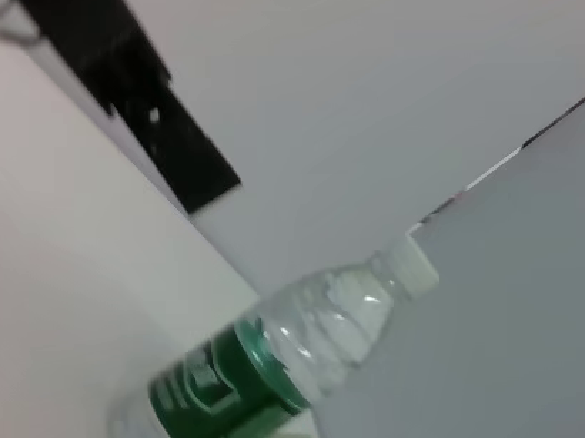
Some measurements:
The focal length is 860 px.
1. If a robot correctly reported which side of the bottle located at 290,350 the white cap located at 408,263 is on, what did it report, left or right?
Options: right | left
right
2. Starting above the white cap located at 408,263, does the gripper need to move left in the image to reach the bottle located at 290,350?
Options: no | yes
yes
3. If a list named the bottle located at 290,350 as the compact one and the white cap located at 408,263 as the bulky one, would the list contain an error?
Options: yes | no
yes
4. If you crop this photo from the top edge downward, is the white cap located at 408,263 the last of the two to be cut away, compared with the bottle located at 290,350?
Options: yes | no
no
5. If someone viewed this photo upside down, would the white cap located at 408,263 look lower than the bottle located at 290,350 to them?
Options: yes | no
yes
